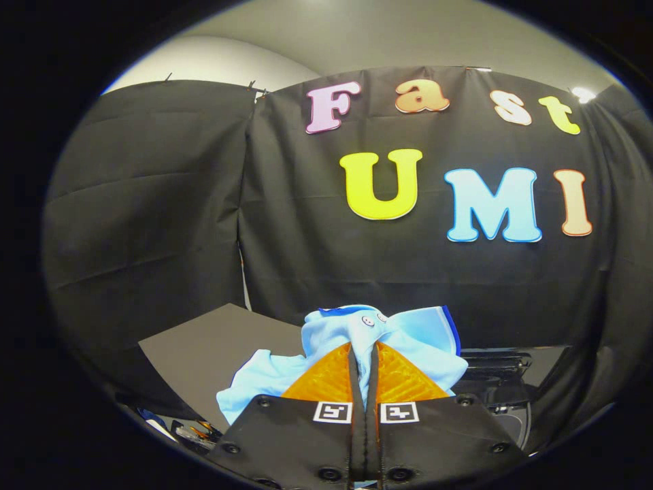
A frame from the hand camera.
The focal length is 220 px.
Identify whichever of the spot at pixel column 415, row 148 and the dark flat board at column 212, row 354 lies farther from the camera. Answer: The spot at pixel column 415, row 148.
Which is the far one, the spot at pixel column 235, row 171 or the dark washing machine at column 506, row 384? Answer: The spot at pixel column 235, row 171.
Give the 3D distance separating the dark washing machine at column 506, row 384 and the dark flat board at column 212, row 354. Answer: About 0.520 m.
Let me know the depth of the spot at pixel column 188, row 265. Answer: About 0.760 m.
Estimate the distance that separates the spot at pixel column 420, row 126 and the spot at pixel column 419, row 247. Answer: About 0.557 m.
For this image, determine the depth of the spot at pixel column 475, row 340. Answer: About 0.656 m.
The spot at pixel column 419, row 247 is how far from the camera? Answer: About 0.757 m.
